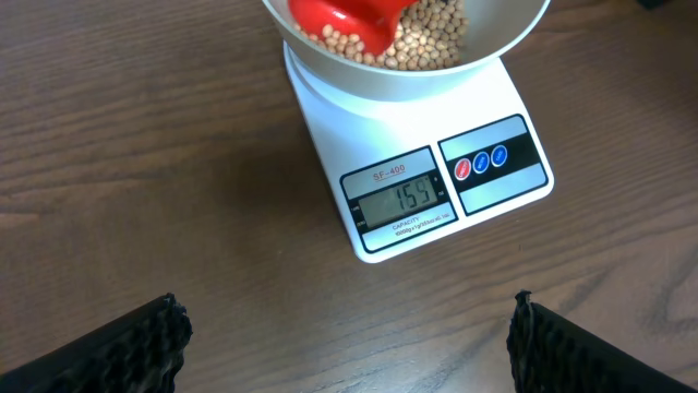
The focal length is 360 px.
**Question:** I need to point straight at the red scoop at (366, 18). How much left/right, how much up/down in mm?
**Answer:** Right by 10 millimetres, then up by 76 millimetres.

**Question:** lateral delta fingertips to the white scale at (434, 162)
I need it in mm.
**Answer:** Right by 57 millimetres.

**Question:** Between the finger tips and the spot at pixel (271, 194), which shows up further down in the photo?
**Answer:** The finger tips.

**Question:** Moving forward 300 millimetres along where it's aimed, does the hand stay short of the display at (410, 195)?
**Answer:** No.

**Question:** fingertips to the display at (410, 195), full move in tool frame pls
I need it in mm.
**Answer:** Right by 40 millimetres, then down by 33 millimetres, then forward by 145 millimetres.

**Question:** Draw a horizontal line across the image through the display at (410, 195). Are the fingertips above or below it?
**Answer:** Below.

